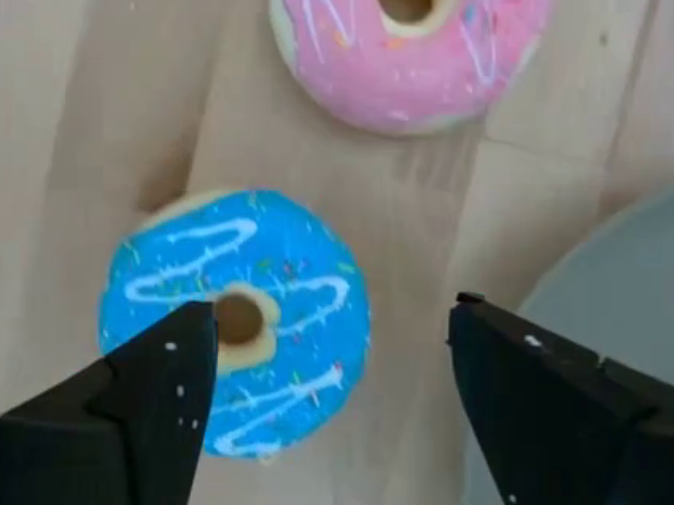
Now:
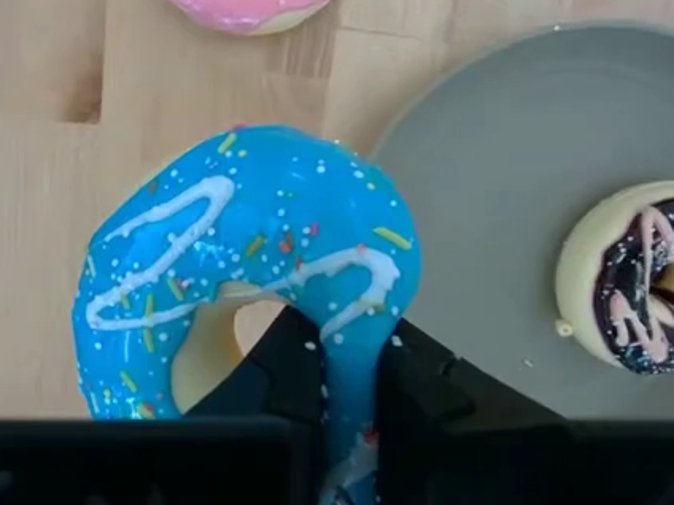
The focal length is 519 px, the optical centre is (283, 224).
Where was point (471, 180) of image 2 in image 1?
[630, 337]
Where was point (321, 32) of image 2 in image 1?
[464, 142]
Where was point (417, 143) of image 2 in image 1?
[569, 285]
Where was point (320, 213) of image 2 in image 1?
moved
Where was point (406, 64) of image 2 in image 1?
[558, 189]
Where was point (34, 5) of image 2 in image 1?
[126, 72]
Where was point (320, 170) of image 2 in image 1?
moved
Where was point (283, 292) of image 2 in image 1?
moved
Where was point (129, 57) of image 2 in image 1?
[229, 145]
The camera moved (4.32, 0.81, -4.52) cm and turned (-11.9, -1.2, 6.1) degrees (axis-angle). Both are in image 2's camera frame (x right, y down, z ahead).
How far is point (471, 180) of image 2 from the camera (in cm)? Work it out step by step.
Same point in image 1: (630, 337)
Lens distortion: small
Corrected for the turn = (630, 337) rotated by (11.9, 1.2, -6.1) degrees = (645, 191)
Parallax in x = 645 − 471 = 174 px
Pixels from centre = 645 − 283 = 362 px
Depth = (focal length × move right − pixels from centre × move ahead) / parallax = (519 × 4.32 − 362 × (-4.52)) / 174 = (2242.08 − (-1636.24)) / 174 = 3878.32 / 174 = 22.3 cm
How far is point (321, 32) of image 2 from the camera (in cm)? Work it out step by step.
Same point in image 1: (464, 142)
Lens distortion: small
Corrected for the turn = (464, 142) rotated by (11.9, 1.2, -6.1) degrees = (471, 4)
Parallax in x = 471 − 321 = 150 px
Pixels from centre = 471 − 283 = 188 px
Depth = (focal length × move right − pixels from centre × move ahead) / parallax = (519 × 4.32 − 188 × (-4.52)) / 150 = (2242.08 − (-849.76)) / 150 = 3091.84 / 150 = 20.6 cm
